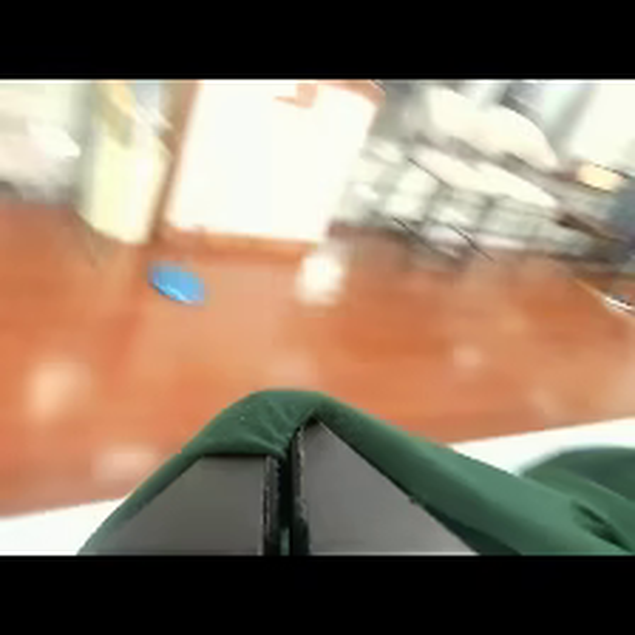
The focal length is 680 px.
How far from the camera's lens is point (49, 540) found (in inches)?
31.35

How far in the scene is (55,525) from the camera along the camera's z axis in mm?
815

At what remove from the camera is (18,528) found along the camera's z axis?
794mm
